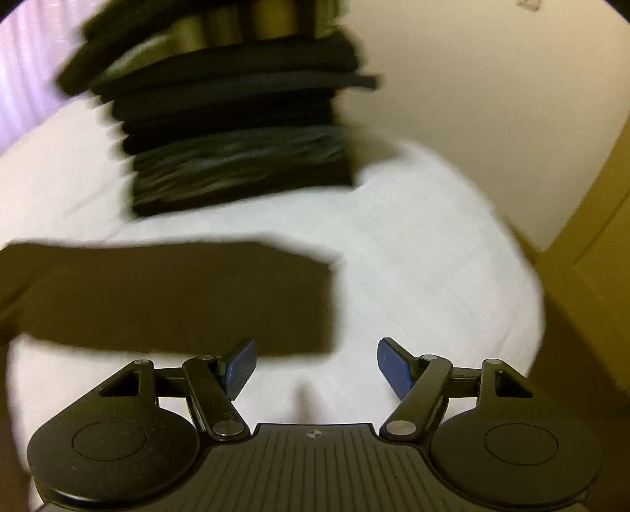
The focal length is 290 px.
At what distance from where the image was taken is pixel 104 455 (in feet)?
0.130

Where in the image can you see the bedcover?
(414,256)

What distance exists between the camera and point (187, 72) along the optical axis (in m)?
0.270

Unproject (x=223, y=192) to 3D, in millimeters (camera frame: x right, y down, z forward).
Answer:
(-116, -114, 388)

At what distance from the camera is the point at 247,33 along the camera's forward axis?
24.9cm

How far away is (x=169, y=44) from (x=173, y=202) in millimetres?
224

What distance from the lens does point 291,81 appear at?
1.015ft

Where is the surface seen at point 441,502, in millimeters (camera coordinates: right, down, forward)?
(23, 39, 34)

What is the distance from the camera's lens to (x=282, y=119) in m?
0.368

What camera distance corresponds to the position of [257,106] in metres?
0.343

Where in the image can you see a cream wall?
[472, 79]

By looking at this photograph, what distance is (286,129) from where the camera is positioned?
37.8 cm

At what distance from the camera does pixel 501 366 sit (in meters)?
0.078

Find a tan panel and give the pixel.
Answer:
(591, 275)

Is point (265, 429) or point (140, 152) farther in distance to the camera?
point (140, 152)

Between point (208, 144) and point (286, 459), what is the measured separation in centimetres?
40.7

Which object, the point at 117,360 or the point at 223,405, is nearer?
the point at 223,405

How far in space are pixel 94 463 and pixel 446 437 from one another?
0.243 feet

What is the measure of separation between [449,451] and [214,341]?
26.3 centimetres

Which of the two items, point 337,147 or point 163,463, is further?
point 337,147
